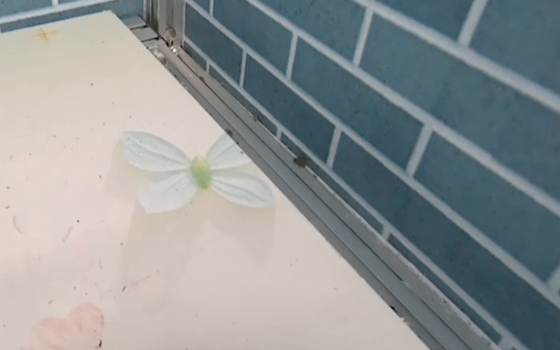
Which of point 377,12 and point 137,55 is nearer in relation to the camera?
point 377,12

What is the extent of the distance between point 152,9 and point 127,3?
28 millimetres

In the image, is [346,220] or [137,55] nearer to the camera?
[346,220]

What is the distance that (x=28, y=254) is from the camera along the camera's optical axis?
0.24m

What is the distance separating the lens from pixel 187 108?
1.234 feet

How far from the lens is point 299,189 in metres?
0.36

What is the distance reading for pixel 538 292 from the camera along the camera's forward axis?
304mm

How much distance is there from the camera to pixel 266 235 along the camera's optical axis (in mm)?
292

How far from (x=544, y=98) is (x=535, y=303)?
0.10 meters

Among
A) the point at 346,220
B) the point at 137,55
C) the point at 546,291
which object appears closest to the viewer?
the point at 546,291

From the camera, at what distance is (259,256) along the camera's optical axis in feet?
0.92

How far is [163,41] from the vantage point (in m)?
0.48

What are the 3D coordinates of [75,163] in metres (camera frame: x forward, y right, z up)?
(0.307, -0.138, 0.007)

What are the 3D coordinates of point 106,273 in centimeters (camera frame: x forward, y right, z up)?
(24.7, -9.3, -5.1)

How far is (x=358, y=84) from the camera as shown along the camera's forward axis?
36.4 centimetres

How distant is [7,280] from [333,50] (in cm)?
26.4

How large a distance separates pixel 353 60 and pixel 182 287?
0.632 ft

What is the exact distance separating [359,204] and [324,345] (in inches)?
6.23

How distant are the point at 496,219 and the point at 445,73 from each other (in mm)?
80

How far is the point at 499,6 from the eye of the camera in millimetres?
281

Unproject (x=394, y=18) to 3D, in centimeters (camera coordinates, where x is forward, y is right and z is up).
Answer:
(32.8, 6.1, 8.6)

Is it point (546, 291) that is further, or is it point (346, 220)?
point (346, 220)

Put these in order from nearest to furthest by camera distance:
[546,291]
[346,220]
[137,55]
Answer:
[546,291] < [346,220] < [137,55]
